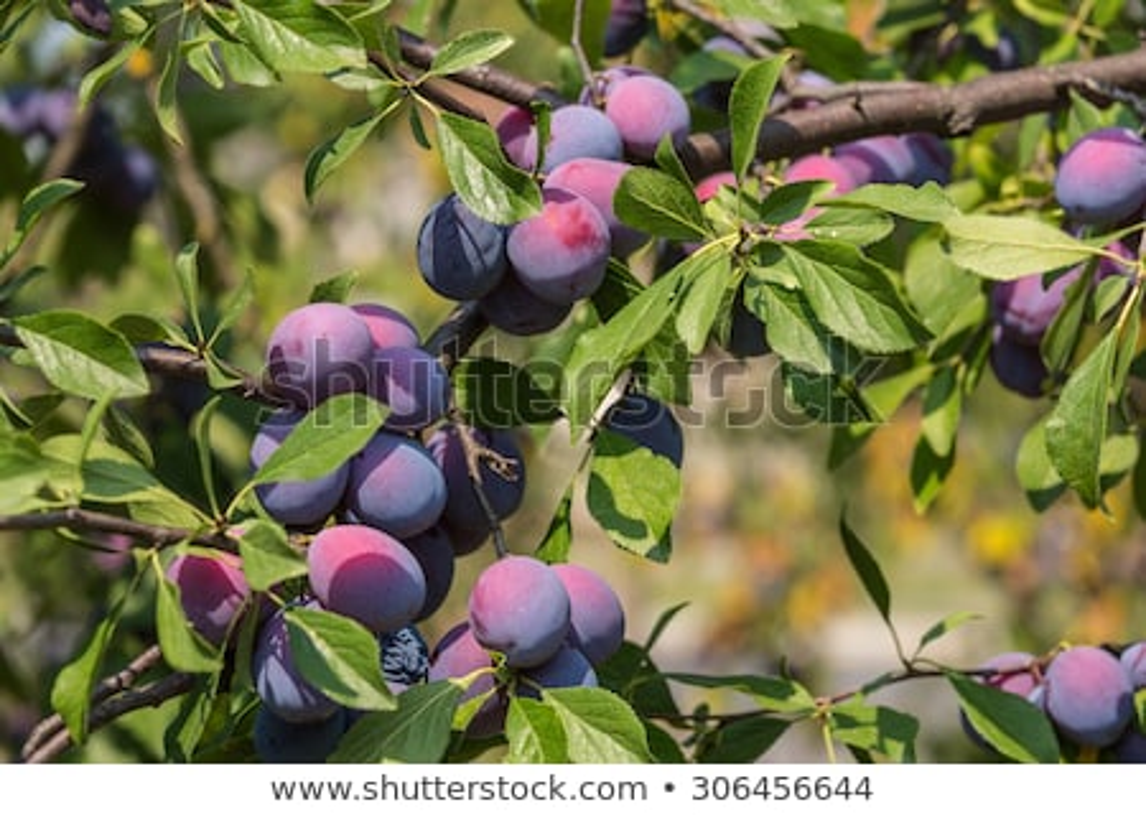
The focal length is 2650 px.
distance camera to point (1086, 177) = 41.4 in
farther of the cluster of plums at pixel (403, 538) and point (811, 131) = point (811, 131)
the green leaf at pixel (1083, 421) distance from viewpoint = 37.8 in
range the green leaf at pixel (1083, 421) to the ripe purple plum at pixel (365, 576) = 10.8 in
